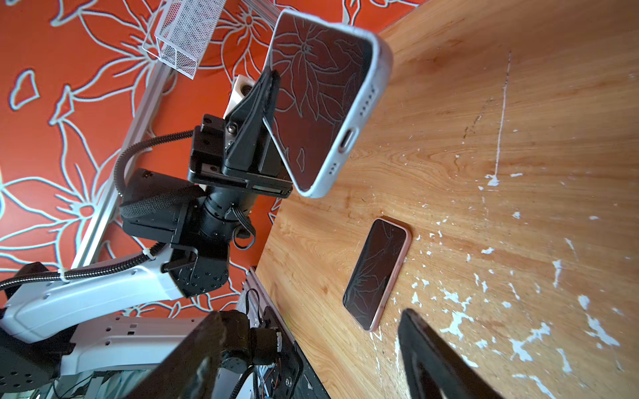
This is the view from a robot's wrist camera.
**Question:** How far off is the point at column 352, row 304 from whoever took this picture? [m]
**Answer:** 0.355 m.

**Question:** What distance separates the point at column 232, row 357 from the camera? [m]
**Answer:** 0.396 m.

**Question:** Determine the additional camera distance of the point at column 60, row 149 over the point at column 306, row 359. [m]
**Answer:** 0.103 m.

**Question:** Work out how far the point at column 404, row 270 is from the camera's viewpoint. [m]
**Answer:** 0.313 m.

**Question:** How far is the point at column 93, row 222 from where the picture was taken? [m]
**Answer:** 0.550 m.

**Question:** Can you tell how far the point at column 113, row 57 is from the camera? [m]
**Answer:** 0.544 m.

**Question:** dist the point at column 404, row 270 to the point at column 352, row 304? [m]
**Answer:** 0.100 m.

